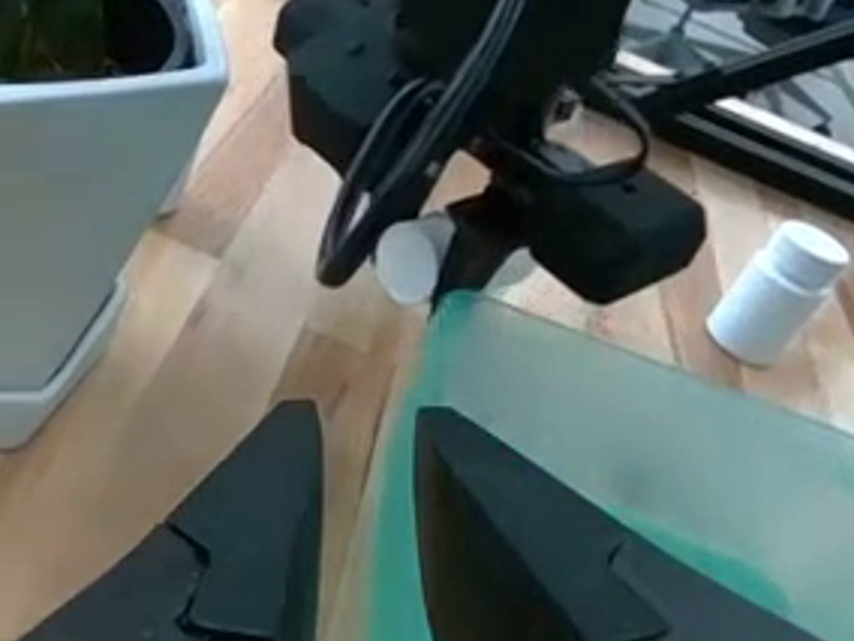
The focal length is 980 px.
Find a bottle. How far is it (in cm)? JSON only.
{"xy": [786, 281], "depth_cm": 48.1}
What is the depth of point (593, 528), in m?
0.076
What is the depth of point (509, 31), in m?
0.262
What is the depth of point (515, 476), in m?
0.086
